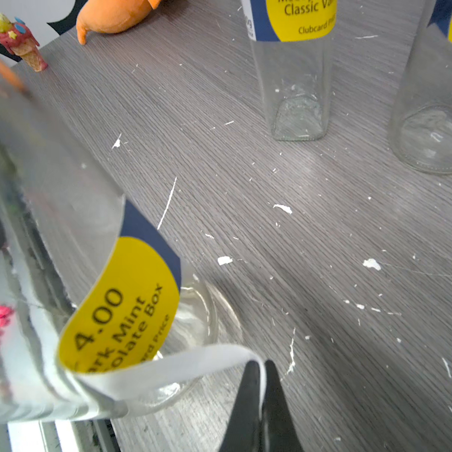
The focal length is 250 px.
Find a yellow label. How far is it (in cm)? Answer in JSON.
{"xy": [303, 19], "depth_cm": 14.3}
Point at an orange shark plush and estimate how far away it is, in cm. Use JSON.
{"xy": [104, 16], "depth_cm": 35.9}
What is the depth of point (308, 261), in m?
0.177
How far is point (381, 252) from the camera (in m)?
0.170
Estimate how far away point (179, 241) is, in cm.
20.4
